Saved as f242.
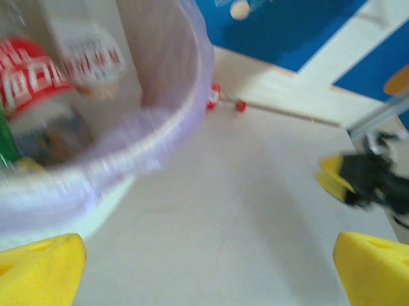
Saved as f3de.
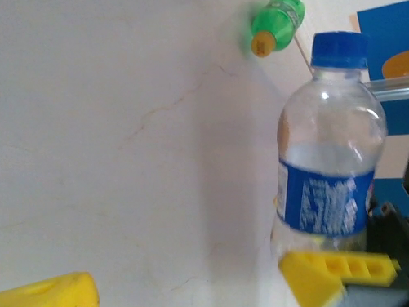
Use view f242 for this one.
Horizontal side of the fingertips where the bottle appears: left
